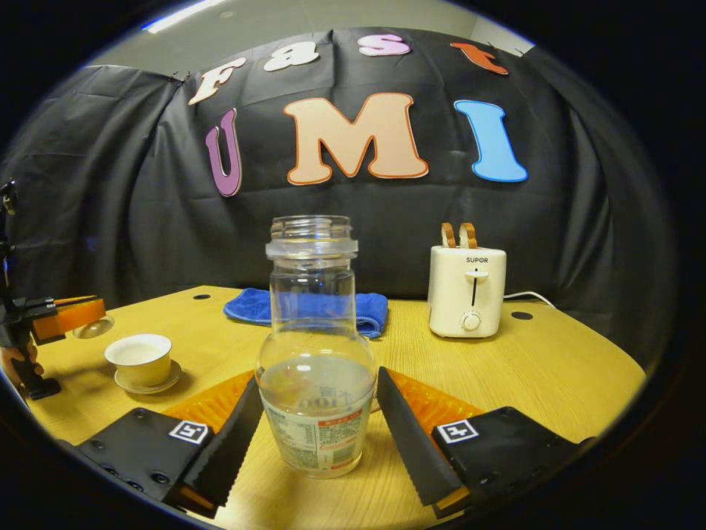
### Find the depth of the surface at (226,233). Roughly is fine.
69 centimetres or so.

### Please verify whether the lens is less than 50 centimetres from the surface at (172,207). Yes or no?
No.

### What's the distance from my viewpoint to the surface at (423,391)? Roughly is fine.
The camera is 11 centimetres from the surface at (423,391).

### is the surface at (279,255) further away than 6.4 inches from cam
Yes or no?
No.

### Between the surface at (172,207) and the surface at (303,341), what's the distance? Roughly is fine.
Around 94 centimetres.

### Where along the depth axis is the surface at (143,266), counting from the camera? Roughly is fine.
It's roughly 73 centimetres from the lens.

